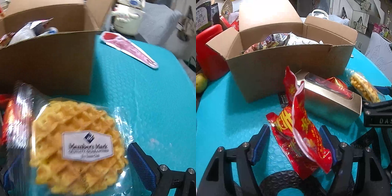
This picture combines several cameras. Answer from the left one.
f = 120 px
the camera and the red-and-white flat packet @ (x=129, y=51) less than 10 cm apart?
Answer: No.
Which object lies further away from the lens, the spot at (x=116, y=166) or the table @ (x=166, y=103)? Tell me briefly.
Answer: The table @ (x=166, y=103), I'd say.
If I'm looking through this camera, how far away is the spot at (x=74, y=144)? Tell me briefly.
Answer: It's roughly 7.8 cm from the lens.
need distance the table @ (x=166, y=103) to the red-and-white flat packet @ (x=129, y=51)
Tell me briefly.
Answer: Just about 14.1 cm.
